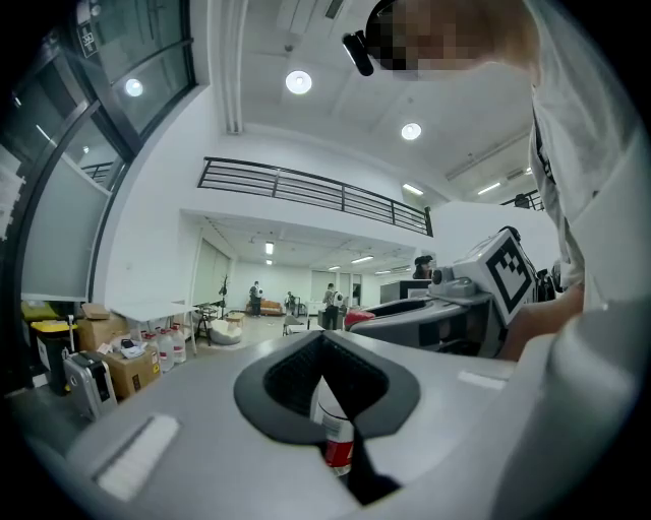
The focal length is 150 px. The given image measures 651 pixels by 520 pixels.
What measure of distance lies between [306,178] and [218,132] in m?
2.495

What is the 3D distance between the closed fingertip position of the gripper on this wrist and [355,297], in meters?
6.524

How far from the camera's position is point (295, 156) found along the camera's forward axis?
3368 mm

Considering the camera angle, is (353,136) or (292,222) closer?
(292,222)

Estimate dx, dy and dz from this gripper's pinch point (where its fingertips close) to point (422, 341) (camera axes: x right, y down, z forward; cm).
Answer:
(7.6, 1.9, -0.7)

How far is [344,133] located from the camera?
3.650 metres

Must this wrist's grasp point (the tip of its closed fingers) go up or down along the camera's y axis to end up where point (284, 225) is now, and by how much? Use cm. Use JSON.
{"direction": "up", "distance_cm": 62.0}

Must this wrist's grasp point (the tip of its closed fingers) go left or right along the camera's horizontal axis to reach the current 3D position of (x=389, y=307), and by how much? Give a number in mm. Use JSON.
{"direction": "right", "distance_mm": 72}

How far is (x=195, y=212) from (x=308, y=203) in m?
2.208

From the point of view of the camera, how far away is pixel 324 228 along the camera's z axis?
2991 mm

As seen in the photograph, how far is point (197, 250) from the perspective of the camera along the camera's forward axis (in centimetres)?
309.8

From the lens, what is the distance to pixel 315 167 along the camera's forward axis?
11.449 ft

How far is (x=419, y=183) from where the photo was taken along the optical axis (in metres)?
4.747

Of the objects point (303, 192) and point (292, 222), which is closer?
point (292, 222)

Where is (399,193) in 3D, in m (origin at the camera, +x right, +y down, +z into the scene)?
(2.532, -1.993, 4.422)

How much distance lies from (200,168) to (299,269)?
5.072m

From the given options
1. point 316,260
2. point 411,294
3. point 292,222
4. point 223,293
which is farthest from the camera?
point 316,260

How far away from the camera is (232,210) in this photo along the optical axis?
2.470m

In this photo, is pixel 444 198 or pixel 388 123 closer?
pixel 388 123

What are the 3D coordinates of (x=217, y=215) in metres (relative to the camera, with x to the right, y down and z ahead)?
(-1.917, -0.729, 2.478)

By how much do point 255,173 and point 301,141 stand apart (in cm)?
170.2

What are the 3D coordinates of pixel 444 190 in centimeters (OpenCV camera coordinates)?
(500.2, -263.1, 494.5)

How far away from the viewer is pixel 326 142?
3633 mm

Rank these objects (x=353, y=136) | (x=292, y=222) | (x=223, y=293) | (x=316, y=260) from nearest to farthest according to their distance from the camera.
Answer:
(x=292, y=222) < (x=353, y=136) < (x=223, y=293) < (x=316, y=260)

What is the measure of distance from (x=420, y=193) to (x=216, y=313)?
8.453 metres

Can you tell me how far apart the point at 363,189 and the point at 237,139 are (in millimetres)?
3485

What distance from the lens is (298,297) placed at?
6.396 meters
